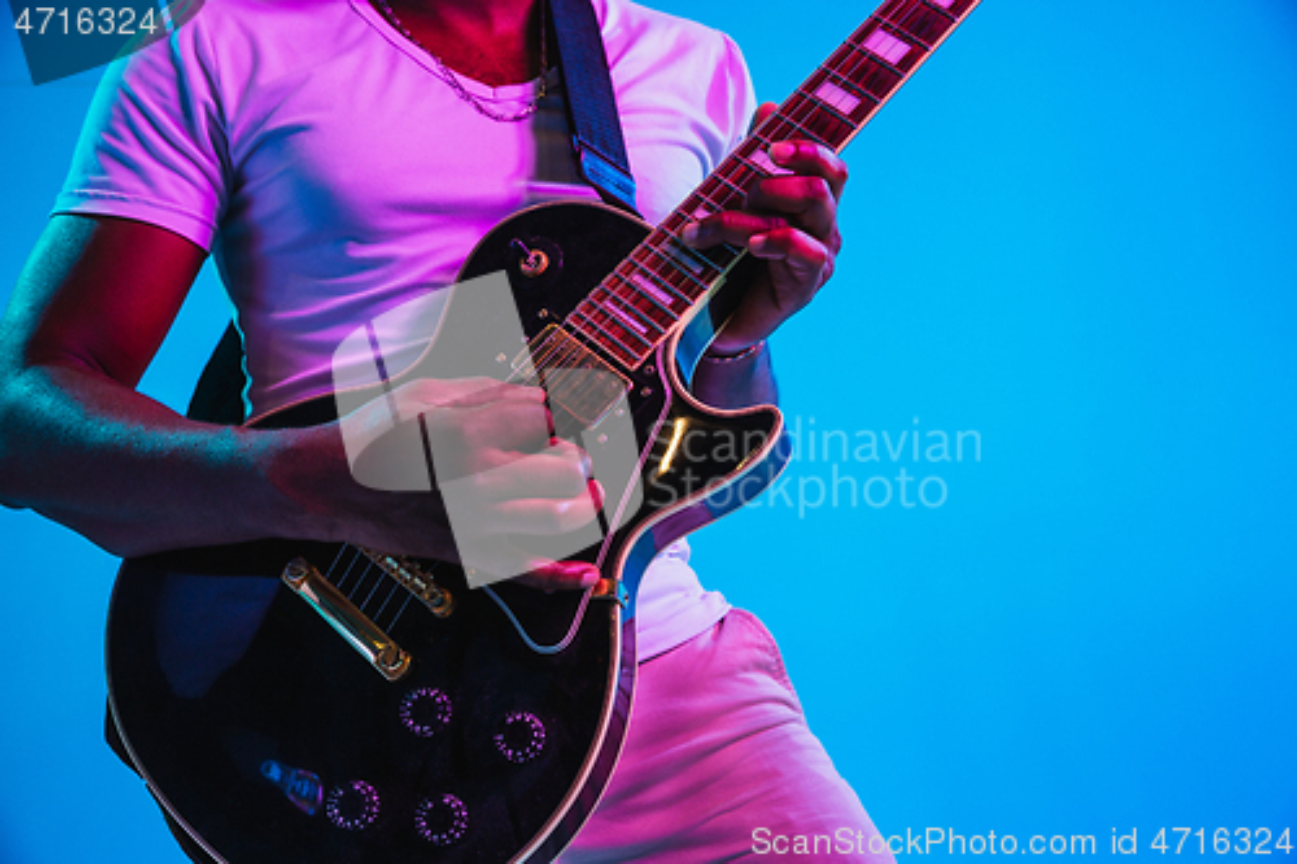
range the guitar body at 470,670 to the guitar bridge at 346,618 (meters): 0.08
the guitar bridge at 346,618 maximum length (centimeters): 10
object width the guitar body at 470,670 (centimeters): 30
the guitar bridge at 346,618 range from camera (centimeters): 56
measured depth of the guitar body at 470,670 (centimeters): 55
